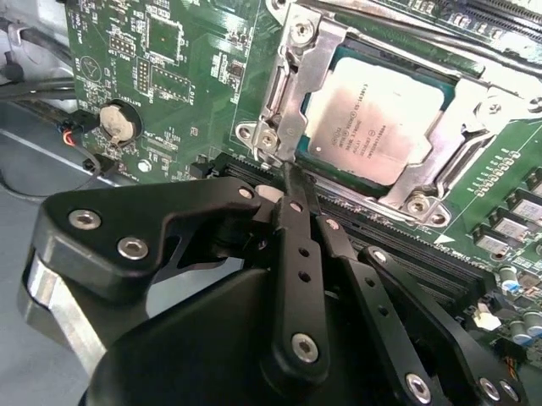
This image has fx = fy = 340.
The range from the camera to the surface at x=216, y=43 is 13.7 centimetres.
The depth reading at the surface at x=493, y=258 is 15.0 centimetres.
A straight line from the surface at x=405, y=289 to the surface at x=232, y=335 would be 6.6 centimetres long.
